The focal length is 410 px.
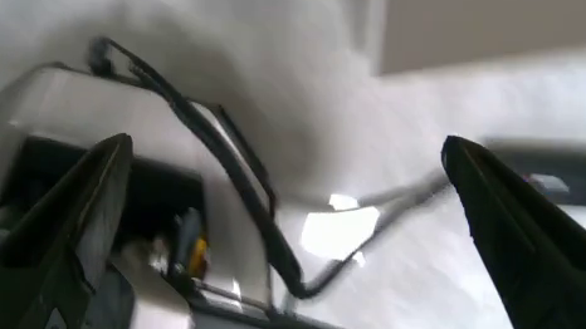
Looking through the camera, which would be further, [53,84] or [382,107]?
[382,107]

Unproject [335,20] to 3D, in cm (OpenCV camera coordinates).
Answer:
(7.3, -25.8, 74.1)

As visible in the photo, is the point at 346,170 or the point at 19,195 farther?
the point at 346,170

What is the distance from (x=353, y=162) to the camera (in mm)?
789

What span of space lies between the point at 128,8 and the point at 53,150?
340mm

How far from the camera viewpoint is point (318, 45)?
750 millimetres

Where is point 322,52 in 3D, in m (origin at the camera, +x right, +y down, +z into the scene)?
(0.051, -0.205, 0.751)

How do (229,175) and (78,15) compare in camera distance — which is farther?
(78,15)

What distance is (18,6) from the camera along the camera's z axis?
74.5 centimetres

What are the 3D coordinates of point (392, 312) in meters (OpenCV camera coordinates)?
(0.195, 0.292, 0.843)

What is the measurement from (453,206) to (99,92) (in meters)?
0.640

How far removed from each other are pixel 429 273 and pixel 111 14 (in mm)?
783

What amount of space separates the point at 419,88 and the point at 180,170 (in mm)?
458

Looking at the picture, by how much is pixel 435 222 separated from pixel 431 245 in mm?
45

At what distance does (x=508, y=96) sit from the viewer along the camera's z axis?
2.496ft

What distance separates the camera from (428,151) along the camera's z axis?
30.75 inches

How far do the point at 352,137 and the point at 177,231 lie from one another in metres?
0.377

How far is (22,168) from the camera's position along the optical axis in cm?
54.7

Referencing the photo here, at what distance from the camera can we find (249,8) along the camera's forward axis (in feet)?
2.425

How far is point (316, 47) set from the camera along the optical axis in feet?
2.461

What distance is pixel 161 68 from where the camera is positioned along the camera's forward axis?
0.759 m
